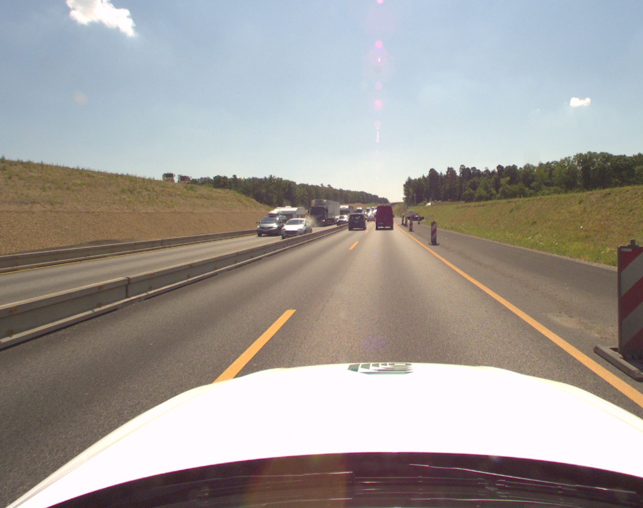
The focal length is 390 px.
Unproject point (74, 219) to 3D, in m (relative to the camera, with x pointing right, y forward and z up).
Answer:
(-29.84, 52.86, 4.43)

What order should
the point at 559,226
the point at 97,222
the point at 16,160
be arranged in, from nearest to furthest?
the point at 559,226, the point at 97,222, the point at 16,160

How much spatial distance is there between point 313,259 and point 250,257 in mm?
2249

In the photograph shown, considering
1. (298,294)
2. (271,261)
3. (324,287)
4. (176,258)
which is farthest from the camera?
(176,258)

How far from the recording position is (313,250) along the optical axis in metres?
18.0

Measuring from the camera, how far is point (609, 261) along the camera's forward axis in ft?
39.5

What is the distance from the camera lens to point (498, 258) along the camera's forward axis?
13.2 metres

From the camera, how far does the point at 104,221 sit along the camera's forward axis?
5723 centimetres

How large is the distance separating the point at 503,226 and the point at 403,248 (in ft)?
60.0

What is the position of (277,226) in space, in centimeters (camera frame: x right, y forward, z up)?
(-344, 3367, 233)

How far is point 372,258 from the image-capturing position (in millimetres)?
14320

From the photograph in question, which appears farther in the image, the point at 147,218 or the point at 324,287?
the point at 147,218

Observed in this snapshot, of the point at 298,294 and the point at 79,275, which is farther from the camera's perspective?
the point at 79,275

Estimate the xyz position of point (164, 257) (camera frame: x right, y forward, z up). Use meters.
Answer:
(-6.42, 17.63, -0.07)

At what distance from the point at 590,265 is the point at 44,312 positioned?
12.7 meters

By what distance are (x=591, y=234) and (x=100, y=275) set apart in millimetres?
20558

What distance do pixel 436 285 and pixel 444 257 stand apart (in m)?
5.98

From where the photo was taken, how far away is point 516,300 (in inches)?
266

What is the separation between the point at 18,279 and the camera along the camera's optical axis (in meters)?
12.0

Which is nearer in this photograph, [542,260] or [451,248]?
[542,260]

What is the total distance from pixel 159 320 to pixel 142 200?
8419 centimetres

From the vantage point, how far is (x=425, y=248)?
17.9m

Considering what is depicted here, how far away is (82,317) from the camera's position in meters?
6.56
